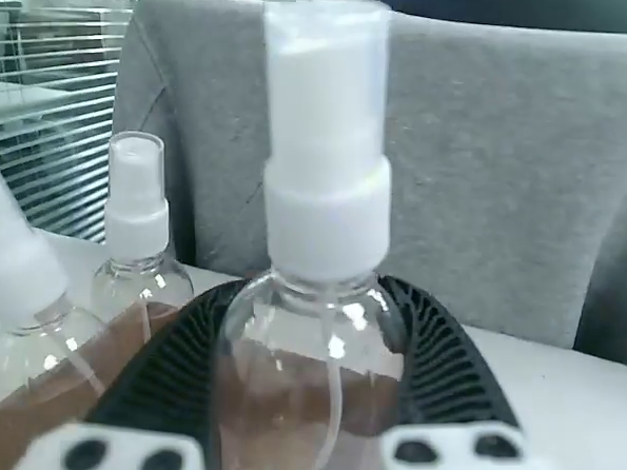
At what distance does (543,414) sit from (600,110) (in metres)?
0.165

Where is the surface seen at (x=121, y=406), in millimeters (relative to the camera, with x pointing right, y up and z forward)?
(-34, -30, 85)

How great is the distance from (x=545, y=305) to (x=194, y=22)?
0.300m

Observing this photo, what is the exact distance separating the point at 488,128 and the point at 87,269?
31.0 cm

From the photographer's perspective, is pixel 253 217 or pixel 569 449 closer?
pixel 569 449

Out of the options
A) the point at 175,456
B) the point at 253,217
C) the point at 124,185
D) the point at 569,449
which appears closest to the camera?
the point at 175,456

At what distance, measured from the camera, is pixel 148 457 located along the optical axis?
73 mm

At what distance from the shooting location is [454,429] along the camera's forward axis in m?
0.079

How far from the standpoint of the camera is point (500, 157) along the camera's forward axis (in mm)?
264

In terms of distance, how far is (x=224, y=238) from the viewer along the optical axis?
1.264 feet

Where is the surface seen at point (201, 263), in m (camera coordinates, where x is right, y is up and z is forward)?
(-0.097, -0.025, 0.415)

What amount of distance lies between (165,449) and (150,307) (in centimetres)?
12.4

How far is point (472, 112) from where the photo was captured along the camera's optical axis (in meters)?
0.261

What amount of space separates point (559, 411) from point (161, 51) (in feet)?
1.182

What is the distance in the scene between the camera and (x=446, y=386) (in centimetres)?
8.9

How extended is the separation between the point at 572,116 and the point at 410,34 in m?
0.095

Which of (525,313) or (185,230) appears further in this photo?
(185,230)

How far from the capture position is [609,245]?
0.287 meters

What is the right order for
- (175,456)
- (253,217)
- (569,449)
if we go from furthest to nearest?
(253,217)
(569,449)
(175,456)

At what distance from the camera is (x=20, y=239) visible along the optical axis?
0.139m

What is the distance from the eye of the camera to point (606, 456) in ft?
0.783

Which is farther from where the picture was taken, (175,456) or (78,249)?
(78,249)

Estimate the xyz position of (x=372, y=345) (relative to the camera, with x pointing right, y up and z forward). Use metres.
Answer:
(0.013, -0.025, 0.106)
